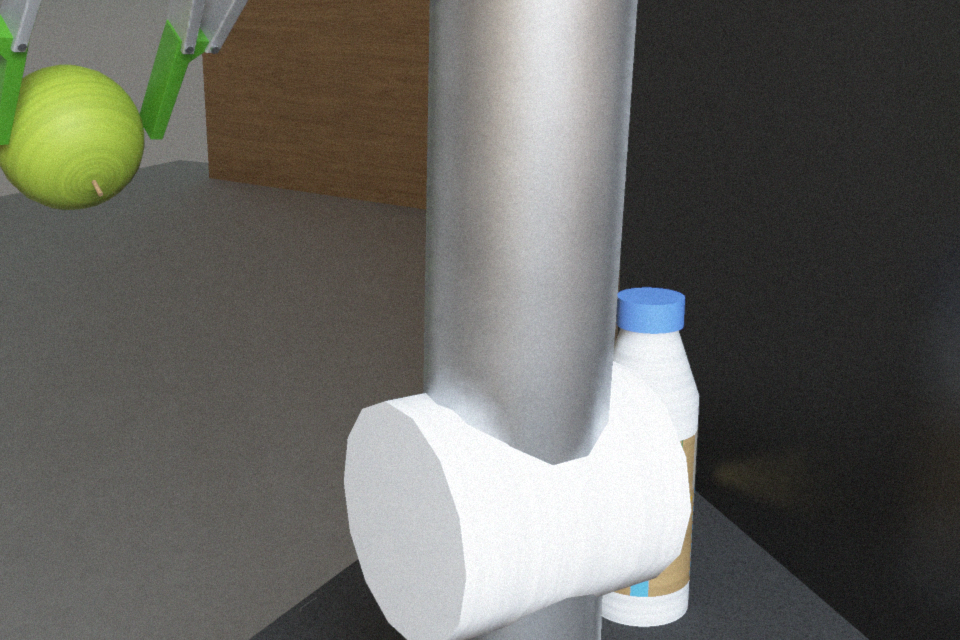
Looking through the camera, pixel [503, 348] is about 1 ft away.
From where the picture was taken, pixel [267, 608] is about 7 ft away.
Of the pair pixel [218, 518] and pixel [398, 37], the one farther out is pixel [398, 37].
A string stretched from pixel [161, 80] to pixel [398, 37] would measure 16 ft.
